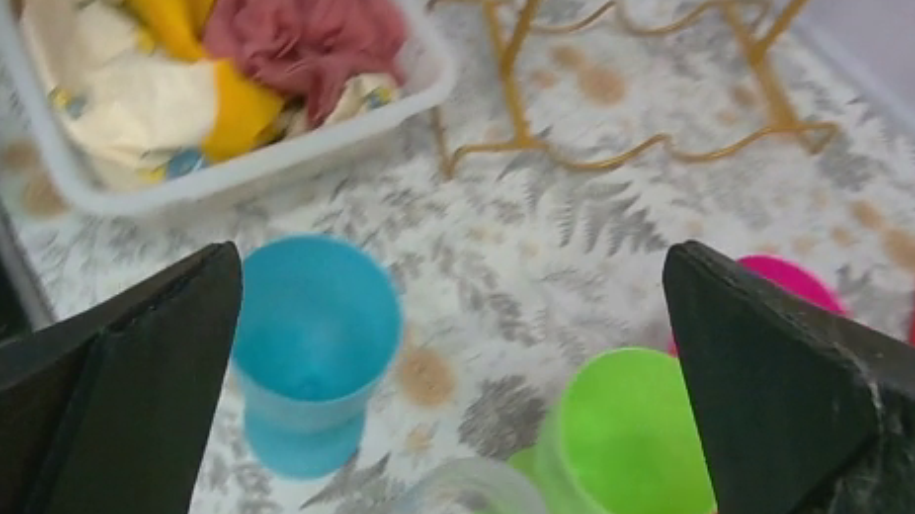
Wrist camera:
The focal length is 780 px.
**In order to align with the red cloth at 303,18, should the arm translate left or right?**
left

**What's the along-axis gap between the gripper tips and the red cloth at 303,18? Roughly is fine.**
approximately 34 cm

